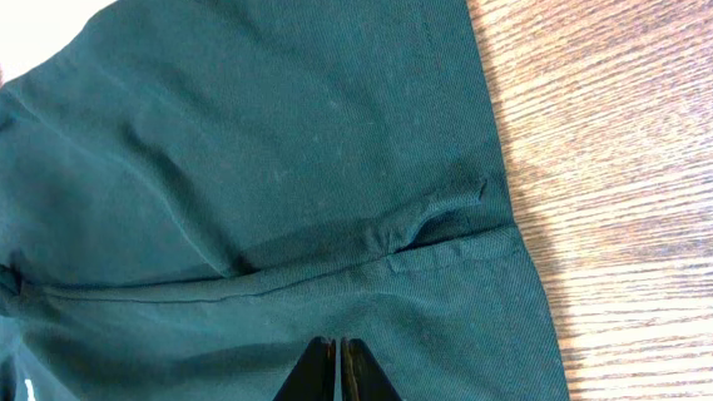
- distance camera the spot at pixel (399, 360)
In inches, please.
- 7.0 inches
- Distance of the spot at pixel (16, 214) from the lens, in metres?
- 0.327 metres
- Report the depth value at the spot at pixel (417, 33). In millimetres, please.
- 159 millimetres
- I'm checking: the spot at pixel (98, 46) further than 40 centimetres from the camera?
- no
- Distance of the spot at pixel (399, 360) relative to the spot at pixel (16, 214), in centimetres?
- 34.5 centimetres
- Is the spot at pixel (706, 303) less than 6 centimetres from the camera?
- no
